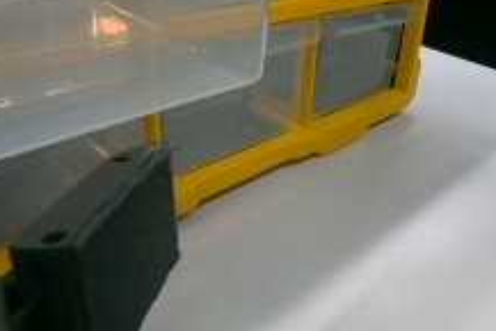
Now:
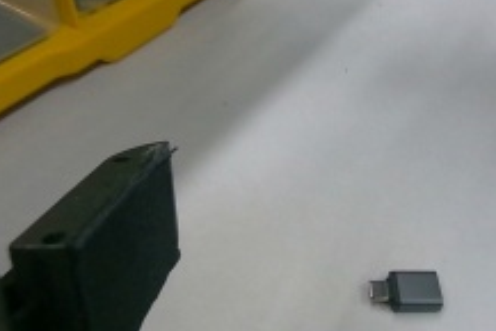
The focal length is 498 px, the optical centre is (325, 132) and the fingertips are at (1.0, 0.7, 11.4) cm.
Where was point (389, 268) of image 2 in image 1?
out of view
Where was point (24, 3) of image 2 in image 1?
[271, 107]
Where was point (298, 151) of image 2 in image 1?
[466, 235]
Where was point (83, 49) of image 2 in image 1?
[310, 142]
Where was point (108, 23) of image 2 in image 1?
[326, 128]
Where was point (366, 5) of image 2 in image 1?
out of view
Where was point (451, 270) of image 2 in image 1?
out of view
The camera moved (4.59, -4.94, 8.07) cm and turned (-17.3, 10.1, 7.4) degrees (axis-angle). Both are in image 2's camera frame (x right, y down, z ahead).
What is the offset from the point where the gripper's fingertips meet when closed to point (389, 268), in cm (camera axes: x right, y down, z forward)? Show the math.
In image 1: out of view, so can't triangulate
Estimated depth ≈ 19.7 cm
Right of the camera = (x − centre x) × depth / focal length = (389 − 325) × 19.7 / 498 = 2.5 cm
Down from the camera = (y − centre y) × depth / focal length = (268 − 132) × 19.7 / 498 = 5.4 cm
From the fingertips = (right, down, depth) − fingertips = (2.5, 5.4, 19.7) − (1.0, 0.7, 11.4) = (1.5, 4.7, 8.3) cm
Between the fingers? no
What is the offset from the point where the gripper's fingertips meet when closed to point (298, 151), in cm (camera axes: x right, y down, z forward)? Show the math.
In image 1: (466, 235)
Lens distortion: small
With the camera's turn undone = (466, 235) rotated by (17.3, -10.1, -7.4) degrees = (375, 70)
Shift in y = 70 − 151 = -81 px
Pixels from centre = 70 − 132 = -62 px
Depth = (focal length × move down − pixels from centre × move ahead) / shift = (498 × (-4.94) − (-62) × 8.07) / (-81) = (-2460.12 − (-500.34)) / (-81) = -1959.78 / (-81) = 24.2 cm
Right of the camera = (x − centre x) × depth / focal length = (298 − 325) × 24.2 / 498 = -1.3 cm
Down from the camera = (y − centre y) × depth / focal length = (151 − 132) × 24.2 / 498 = 0.9 cm
From the fingertips = (right, down, depth) − fingertips = (-1.3, 0.9, 24.2) − (1.0, 0.7, 11.4) = (-2.3, 0.2, 12.8) cm
Between the fingers? no
